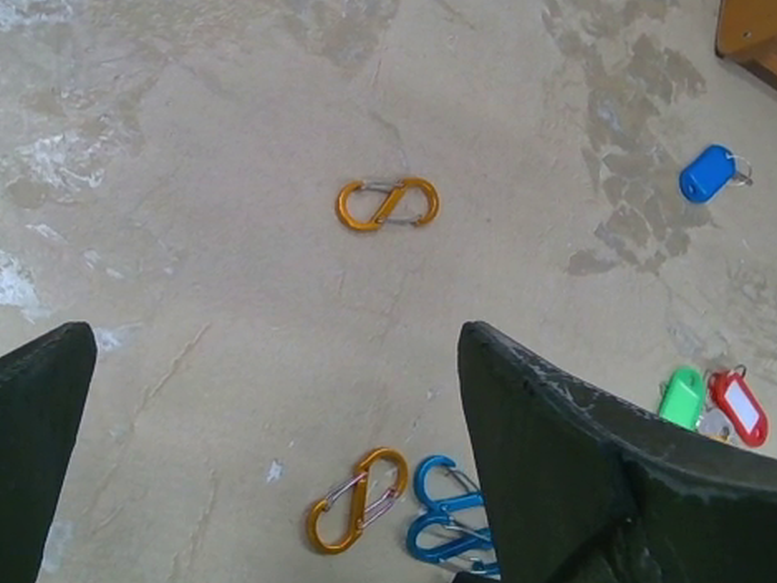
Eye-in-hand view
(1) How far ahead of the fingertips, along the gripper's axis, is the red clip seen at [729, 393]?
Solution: 8.7 cm
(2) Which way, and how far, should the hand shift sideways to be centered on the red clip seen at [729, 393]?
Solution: right 24.0 cm
